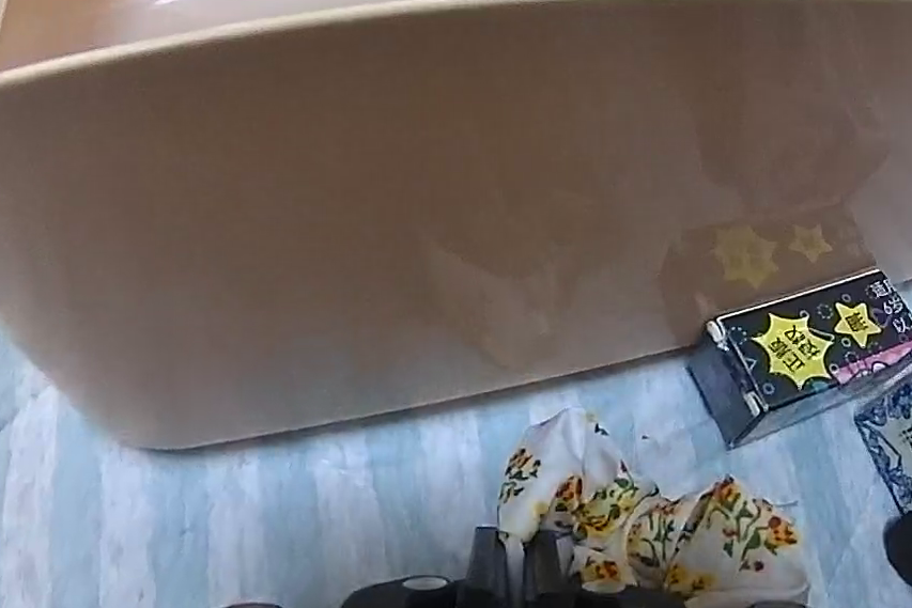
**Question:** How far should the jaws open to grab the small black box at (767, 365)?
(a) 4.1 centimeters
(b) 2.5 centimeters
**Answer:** b

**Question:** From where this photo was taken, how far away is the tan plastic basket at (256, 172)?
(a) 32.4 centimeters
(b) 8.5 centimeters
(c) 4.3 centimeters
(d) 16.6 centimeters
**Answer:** b

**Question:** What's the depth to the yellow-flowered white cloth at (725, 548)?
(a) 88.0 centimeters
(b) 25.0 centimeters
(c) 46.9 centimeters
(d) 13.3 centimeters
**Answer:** d

